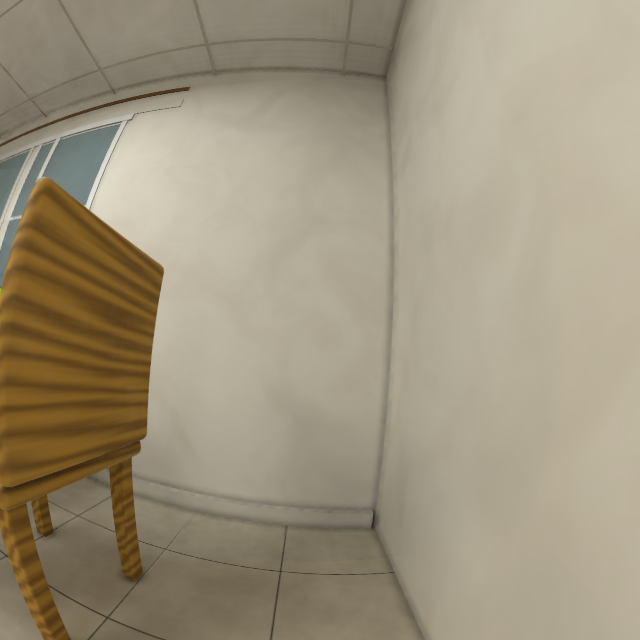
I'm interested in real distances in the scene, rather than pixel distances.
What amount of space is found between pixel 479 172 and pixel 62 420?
3.252 feet

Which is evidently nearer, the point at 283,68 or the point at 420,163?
the point at 420,163

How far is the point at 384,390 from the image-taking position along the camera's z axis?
130.0 cm

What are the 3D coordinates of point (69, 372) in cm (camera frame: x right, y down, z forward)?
(-44.7, 9.4, 41.4)

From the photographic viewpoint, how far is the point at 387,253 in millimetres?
1400

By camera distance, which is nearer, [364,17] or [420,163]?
[420,163]

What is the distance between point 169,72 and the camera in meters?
1.53

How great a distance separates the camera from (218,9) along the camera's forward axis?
42.18 inches

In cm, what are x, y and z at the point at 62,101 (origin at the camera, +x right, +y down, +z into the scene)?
(-223.7, -189.8, 149.1)

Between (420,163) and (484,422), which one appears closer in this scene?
(484,422)

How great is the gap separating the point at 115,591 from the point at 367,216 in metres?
1.78

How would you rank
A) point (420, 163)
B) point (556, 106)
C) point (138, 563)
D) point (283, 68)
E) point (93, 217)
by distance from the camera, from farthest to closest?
point (283, 68), point (420, 163), point (138, 563), point (93, 217), point (556, 106)

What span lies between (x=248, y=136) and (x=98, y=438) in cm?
163.1

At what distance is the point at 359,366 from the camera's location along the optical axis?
1.31 m

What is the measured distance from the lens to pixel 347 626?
0.53 meters

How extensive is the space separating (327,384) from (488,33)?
1.35 meters

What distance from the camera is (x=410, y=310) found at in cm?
109.6

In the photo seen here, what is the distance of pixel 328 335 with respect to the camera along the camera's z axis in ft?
4.37

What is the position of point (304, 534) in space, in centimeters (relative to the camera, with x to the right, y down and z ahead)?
(-6.6, 90.9, 108.1)

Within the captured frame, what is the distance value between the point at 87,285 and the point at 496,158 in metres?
0.85

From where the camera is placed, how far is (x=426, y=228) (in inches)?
37.77

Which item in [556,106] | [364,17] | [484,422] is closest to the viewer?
[556,106]

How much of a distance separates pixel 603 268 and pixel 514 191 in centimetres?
26.3
